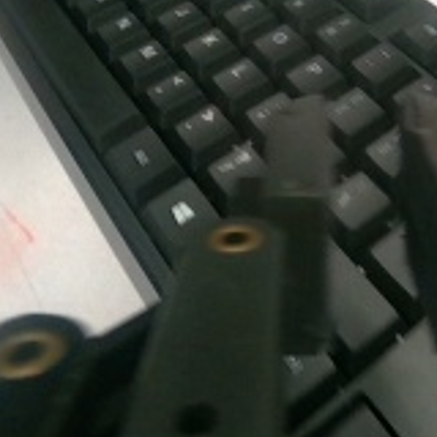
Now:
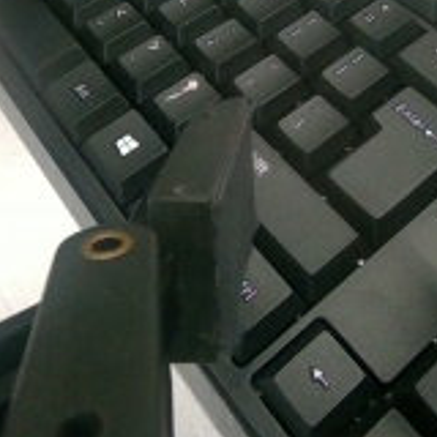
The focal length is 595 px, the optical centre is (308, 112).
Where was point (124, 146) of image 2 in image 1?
[180, 214]
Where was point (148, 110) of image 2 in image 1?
[203, 180]
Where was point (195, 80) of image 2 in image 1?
[247, 152]
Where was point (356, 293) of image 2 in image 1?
[395, 369]
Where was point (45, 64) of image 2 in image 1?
[107, 127]
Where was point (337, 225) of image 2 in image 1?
[377, 301]
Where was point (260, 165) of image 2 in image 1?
hidden
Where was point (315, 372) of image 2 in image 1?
out of view
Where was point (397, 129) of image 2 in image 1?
hidden
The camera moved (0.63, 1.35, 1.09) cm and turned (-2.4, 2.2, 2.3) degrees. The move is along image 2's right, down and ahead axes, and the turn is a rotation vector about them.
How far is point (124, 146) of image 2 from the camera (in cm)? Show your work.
Match in image 1: (180, 214)
Lens distortion: small
With the camera's turn undone = (180, 214) rotated by (2.4, -2.2, -2.3) degrees = (161, 195)
Parallax in y = 195 - 146 = 49 px
Pixels from centre = 195 - 112 = 83 px
Depth = (focal length * move down - pixels from centre * move ahead) / parallax = (595 * 1.35 - 83 * 1.09) / 49 = (803.25 - 90.47) / 49 = 712.78 / 49 = 14.5 cm
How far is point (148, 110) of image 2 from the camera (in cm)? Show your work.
Match in image 1: (203, 180)
Lens distortion: small
With the camera's turn undone = (203, 180) rotated by (2.4, -2.2, -2.3) degrees = (182, 160)
Parallax in y = 160 - 110 = 50 px
Pixels from centre = 160 - 112 = 48 px
Depth = (focal length * move down - pixels from centre * move ahead) / parallax = (595 * 1.35 - 48 * 1.09) / 50 = (803.25 - 52.32) / 50 = 750.93 / 50 = 15.0 cm
